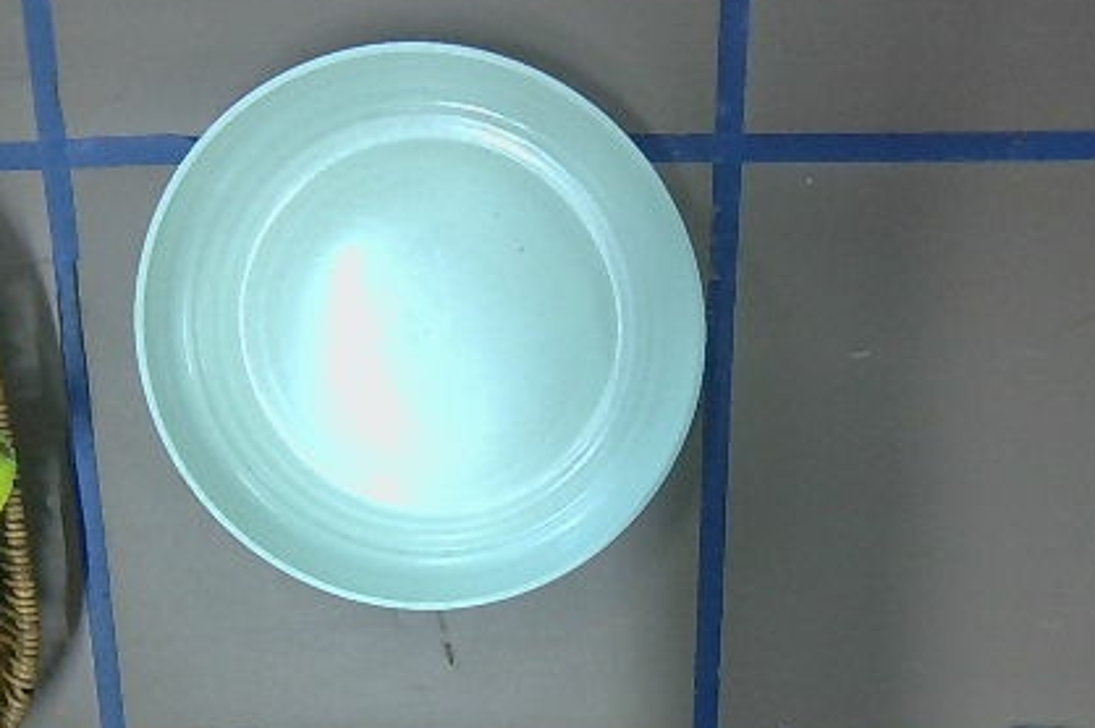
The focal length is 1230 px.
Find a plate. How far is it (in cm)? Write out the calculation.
Pixel: (423, 299)
Edges: (134, 326), (703, 326)
Apparent size = 703 - 134 = 569 px
True size ≈ 19.7 cm
Depth = focal length * true size / apparent size = 1230 * 19.7 / 569 = 42.6 cm
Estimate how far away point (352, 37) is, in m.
0.422
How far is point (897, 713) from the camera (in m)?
0.486
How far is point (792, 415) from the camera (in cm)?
45.4
